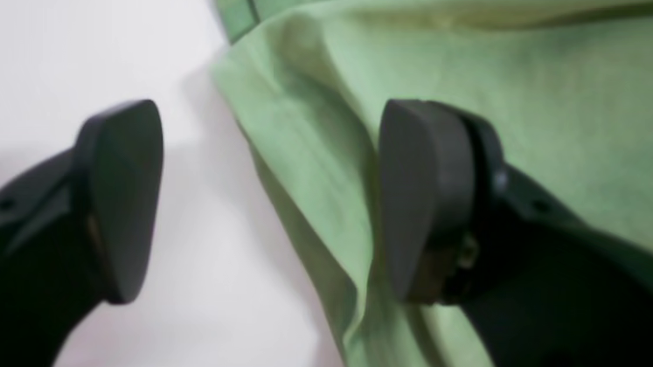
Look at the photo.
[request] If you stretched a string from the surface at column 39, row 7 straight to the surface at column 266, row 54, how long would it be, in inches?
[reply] around 4.0 inches
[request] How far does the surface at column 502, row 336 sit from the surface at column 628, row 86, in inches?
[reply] around 4.2 inches
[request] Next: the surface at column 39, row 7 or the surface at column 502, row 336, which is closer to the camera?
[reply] the surface at column 502, row 336
